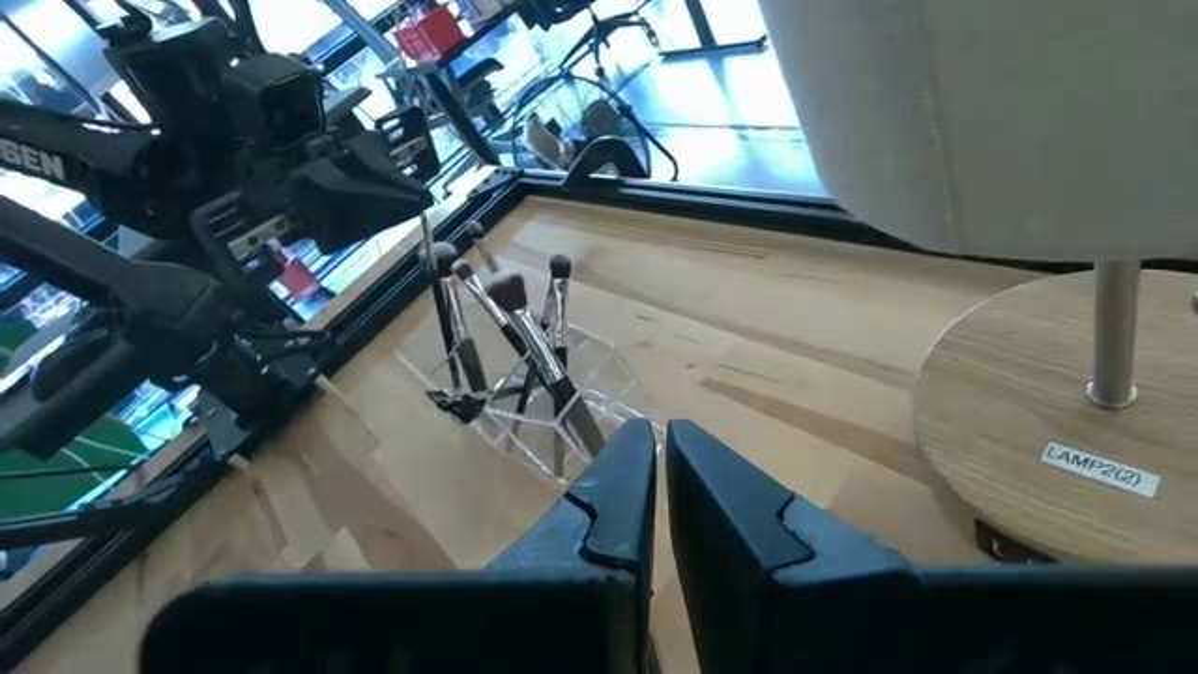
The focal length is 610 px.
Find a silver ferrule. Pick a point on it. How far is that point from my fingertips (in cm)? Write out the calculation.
Where the fingertips would meet: pixel (670, 442), depth: about 10.9 cm
Silver ferrule: pixel (530, 330), depth: about 33.3 cm
Ahead = object depth - fingertip depth = 33.3 - 10.9 = 22.4 cm
Right of the fingertips: about -5.5 cm
Down from the fingertips: about -2.3 cm
Total distance = sqrt(ahead^2 + right^2 + down^2) = sqrt(22.4^2 + (-5.5)^2 + (-2.3)^2) = 23.2 cm
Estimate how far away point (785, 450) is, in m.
0.315
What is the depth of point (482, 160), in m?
2.719
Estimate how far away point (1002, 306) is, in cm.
27.2
